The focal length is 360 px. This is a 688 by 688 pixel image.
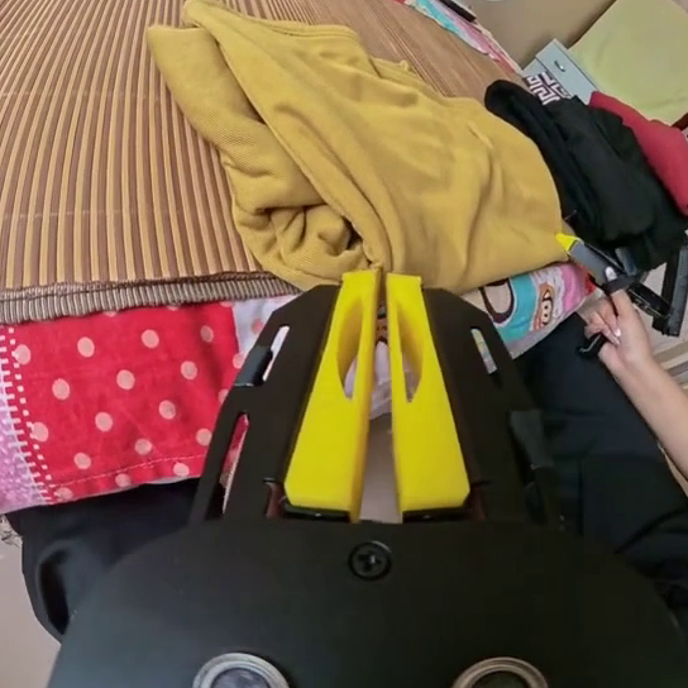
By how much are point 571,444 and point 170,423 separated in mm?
573

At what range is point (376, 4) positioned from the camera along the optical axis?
67.2cm

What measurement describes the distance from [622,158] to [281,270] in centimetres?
87.0

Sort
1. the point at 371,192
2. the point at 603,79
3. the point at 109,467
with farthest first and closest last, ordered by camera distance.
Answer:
the point at 603,79
the point at 371,192
the point at 109,467

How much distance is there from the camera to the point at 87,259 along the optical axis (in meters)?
0.186

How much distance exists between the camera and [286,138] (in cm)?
23.7

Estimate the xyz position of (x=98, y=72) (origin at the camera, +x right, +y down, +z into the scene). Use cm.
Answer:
(-22.5, -21.8, 21.0)

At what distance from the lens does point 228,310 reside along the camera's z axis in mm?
239

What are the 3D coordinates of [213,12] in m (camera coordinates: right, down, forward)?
(-0.149, -0.327, 0.251)

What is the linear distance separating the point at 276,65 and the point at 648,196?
0.861 meters

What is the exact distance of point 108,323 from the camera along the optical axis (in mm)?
188

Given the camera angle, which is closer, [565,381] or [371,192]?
[371,192]

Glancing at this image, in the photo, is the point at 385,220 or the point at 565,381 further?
the point at 565,381

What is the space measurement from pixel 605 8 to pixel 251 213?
3587 mm

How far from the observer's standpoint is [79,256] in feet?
0.600

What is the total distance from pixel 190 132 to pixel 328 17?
0.479 meters

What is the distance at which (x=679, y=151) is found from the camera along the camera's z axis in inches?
23.25

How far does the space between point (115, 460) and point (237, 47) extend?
319mm

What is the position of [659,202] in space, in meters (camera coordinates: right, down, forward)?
(0.762, -0.314, 0.601)

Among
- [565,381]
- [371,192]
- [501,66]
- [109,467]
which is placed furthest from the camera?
[501,66]

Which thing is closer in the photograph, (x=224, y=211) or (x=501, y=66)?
(x=224, y=211)

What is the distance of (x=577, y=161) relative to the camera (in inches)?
23.89

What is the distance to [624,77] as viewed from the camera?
5.441 feet
